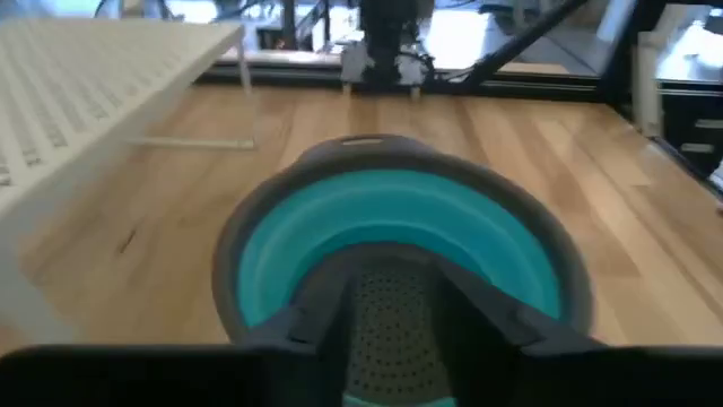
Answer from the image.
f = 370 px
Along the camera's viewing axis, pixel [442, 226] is 258 millimeters out.
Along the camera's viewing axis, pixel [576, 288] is 189 millimeters out.
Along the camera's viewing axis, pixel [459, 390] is 82 millimeters out.
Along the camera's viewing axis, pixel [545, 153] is 452 millimeters out.
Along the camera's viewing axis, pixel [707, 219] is 357 millimeters out.
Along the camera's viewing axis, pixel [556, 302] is 195 millimeters out.
